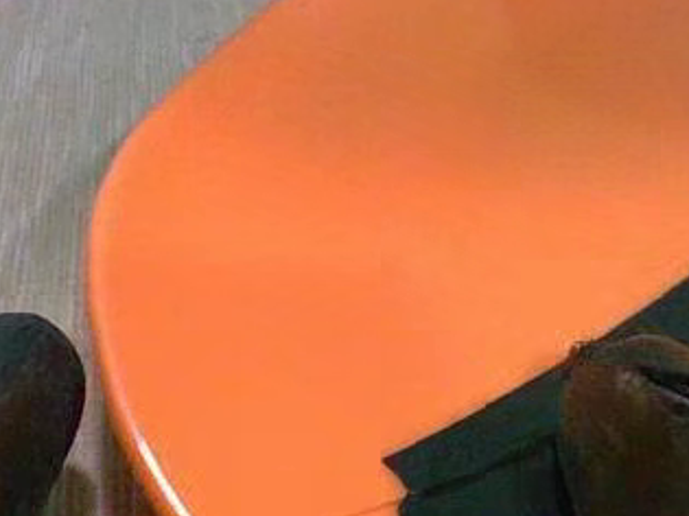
The camera's distance to the spot at pixel (44, 414) comes out to 8.5 centimeters.
The camera's distance to the spot at pixel (361, 5) comes out to 16.0 centimeters.
The camera's distance to the spot at pixel (110, 335) comes out to 10.5 centimeters.
The camera's distance to the spot at pixel (313, 40) comes out to 15.3 centimeters.
The camera's distance to the spot at pixel (117, 186) comes out to 12.1 centimeters.
The camera's distance to the spot at pixel (421, 512) comes out to 9.8 centimeters.
